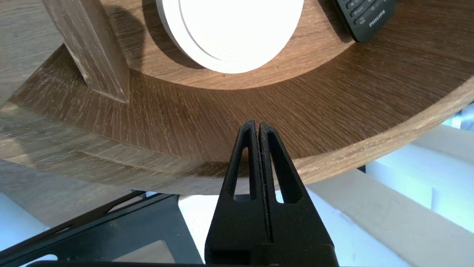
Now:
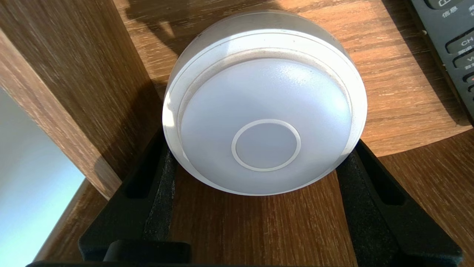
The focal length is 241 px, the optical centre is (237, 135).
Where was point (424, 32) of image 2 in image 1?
out of view
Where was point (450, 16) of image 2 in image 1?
out of view
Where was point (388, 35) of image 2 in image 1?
out of view
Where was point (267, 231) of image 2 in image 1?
[227, 119]
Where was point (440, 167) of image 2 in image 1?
[339, 69]
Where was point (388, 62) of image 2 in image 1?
out of view
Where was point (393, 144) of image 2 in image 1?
[306, 61]
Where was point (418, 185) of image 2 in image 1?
[328, 82]
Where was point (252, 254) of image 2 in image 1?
[219, 130]
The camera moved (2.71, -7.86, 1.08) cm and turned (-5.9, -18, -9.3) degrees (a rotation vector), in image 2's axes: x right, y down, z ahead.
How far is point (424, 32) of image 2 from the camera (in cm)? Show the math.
Match in image 1: out of view, so can't triangulate
Estimated depth ≈ 10.8 cm
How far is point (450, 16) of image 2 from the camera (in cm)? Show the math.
Match in image 1: out of view, so can't triangulate
Estimated depth ≈ 10.1 cm
